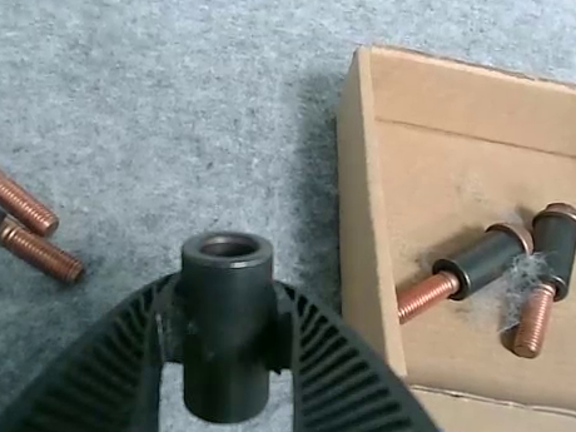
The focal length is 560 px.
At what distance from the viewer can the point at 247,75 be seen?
10.98 inches

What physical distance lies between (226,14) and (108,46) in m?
0.07

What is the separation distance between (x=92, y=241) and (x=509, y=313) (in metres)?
0.16

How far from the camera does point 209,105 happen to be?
260 millimetres

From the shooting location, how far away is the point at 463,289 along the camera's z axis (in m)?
0.22

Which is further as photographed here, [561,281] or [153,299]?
[561,281]

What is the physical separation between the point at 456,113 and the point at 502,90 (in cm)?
2.3

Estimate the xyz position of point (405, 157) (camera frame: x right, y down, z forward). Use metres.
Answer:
(0.055, -0.028, 0.270)

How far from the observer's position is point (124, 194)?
0.722 feet

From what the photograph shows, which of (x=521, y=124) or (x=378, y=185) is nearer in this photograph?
(x=378, y=185)

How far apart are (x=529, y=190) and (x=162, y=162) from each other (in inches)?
6.84

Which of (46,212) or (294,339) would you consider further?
(46,212)

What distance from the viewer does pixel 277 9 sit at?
0.32m

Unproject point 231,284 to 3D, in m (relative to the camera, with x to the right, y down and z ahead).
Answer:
(-0.011, 0.013, 0.110)

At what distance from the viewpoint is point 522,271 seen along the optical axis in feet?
0.76

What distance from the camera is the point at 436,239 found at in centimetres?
24.4

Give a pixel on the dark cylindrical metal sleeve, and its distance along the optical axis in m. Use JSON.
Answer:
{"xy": [227, 322], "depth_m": 0.112}

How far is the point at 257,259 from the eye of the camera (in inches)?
4.46
